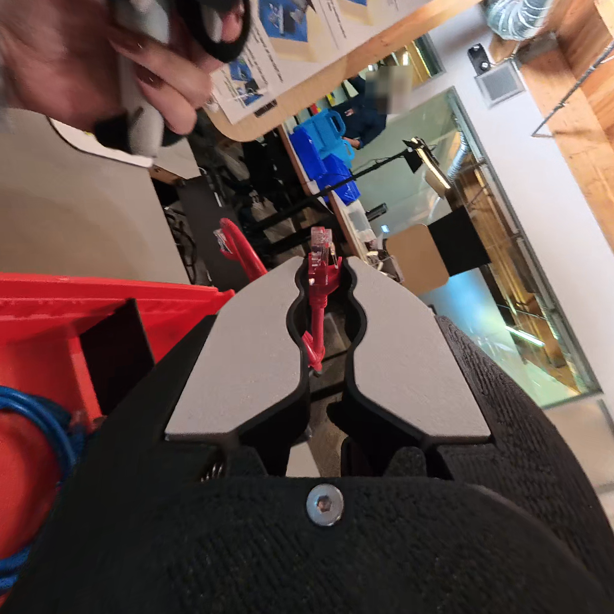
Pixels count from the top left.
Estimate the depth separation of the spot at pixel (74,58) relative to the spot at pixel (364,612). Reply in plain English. Compared with the spot at pixel (364,612), the spot at pixel (74,58) is farther from the lens by 12.4 centimetres.
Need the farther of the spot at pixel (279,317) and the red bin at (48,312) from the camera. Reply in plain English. Of the two, the spot at pixel (279,317) and the red bin at (48,312), the farther is the red bin at (48,312).
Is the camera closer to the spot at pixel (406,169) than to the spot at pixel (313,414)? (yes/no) no
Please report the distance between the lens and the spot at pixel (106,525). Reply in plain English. The picture puts the spot at pixel (106,525) at a depth of 5.6 centimetres.
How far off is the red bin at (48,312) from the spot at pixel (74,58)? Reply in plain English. The estimated distance from the red bin at (48,312) to the spot at pixel (74,58) is 18.1 centimetres.
